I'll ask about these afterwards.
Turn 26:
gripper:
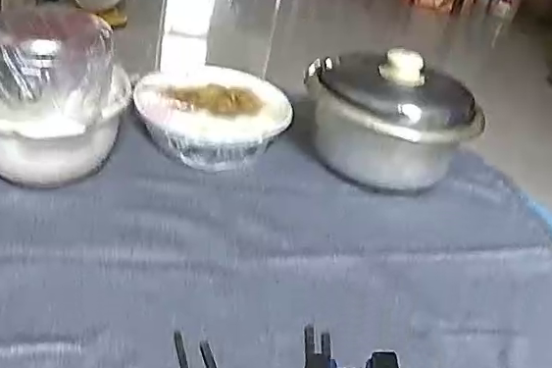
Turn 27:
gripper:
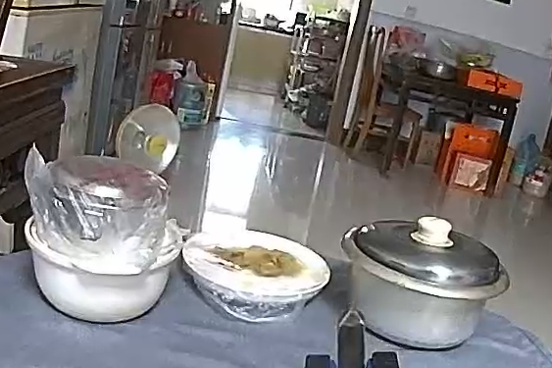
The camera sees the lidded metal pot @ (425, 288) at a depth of 0.682 m.
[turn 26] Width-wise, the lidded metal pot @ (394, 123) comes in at 0.203 m.
